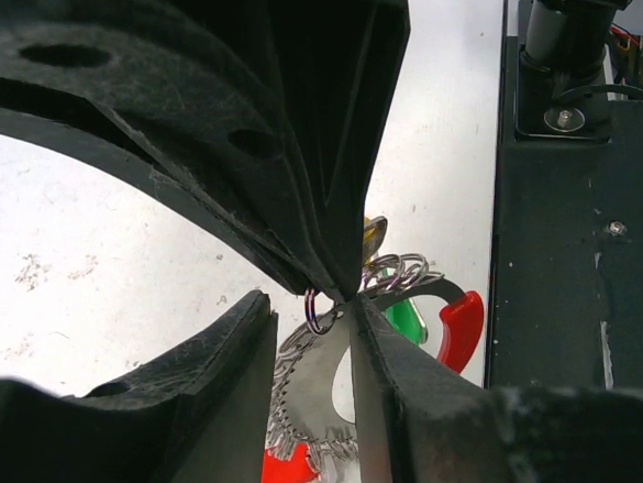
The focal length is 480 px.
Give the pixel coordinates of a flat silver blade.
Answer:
[320,390]

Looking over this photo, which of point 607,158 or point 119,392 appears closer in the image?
point 119,392

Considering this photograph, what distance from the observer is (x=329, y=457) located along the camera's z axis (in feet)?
0.866

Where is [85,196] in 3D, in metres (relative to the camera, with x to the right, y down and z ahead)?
(-0.211, -0.040, 0.424)

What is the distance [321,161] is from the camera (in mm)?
103

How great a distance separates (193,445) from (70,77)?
0.156 ft

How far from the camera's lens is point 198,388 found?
0.239 ft

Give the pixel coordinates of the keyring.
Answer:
(397, 274)

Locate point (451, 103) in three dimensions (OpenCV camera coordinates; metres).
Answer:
(0.114, -0.121, 0.418)

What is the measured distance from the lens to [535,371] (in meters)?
0.276

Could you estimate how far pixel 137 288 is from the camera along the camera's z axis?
1.167ft

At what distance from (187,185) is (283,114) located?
0.026 meters

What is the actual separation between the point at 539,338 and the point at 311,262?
8.90 inches

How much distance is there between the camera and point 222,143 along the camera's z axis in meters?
0.072

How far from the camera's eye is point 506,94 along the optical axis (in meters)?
0.412

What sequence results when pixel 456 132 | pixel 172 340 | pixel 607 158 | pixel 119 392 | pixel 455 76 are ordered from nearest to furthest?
1. pixel 119 392
2. pixel 172 340
3. pixel 607 158
4. pixel 456 132
5. pixel 455 76

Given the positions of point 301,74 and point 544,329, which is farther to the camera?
point 544,329

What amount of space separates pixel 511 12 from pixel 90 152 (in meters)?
0.510

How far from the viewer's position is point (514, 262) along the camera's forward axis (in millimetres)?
319
